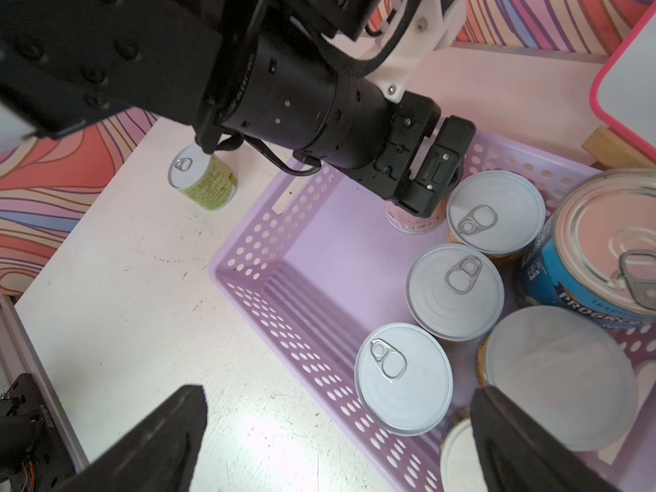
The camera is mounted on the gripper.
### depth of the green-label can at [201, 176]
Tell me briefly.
Somewhere near 38.8 cm.

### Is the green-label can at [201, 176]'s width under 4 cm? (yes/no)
No

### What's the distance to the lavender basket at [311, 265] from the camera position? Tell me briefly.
Roughly 35.0 cm from the viewpoint.

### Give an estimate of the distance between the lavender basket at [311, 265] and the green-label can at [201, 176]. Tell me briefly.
About 19.8 cm.

